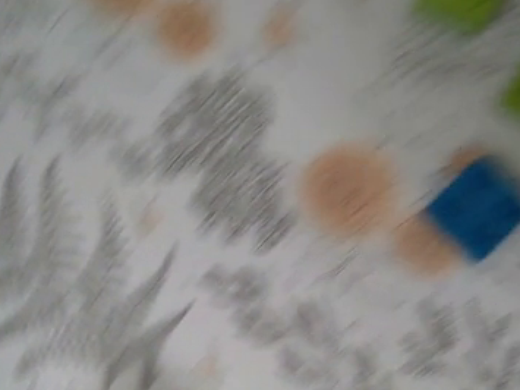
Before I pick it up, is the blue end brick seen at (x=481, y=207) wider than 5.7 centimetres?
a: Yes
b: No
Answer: b
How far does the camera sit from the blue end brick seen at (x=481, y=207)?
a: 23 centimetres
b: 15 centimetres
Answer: a
